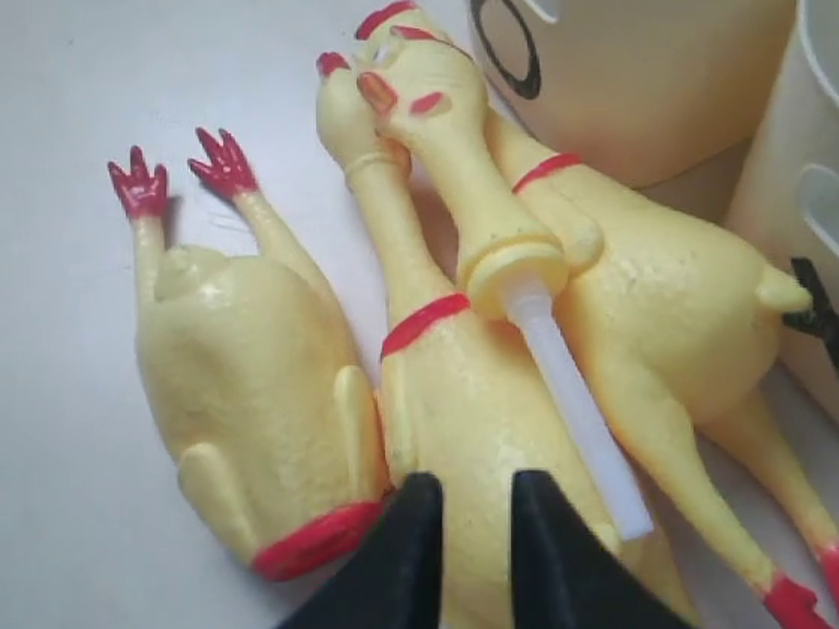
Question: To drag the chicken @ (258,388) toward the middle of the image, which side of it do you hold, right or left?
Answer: right

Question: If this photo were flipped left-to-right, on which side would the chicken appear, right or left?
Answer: right

